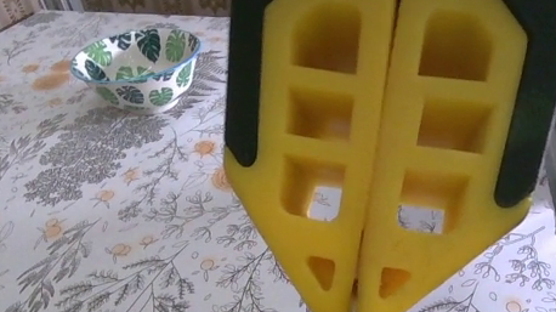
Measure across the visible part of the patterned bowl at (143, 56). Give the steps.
Real size ≈ 11.1 cm
Edge pixels: (72, 71), (193, 71)
Size in pixels = 193 − 72 = 121 px
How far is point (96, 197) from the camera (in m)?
0.381
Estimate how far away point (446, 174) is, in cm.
7.5
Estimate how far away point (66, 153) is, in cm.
42.9
